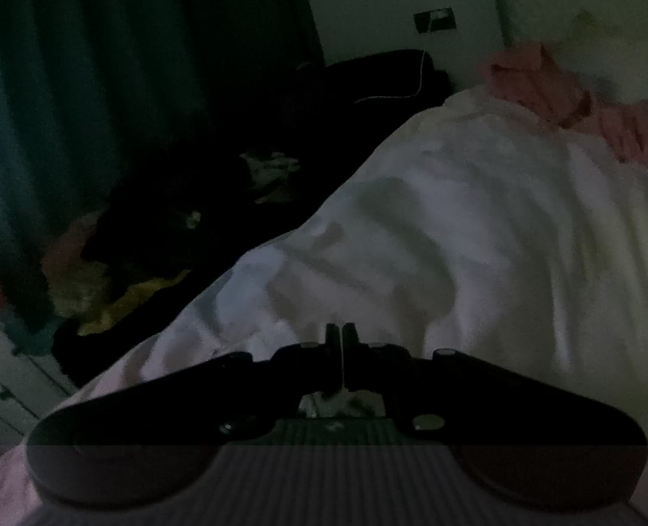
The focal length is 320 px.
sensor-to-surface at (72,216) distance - 91.4 cm
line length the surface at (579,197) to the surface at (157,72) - 133.6 cm
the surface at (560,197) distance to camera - 26.4 cm
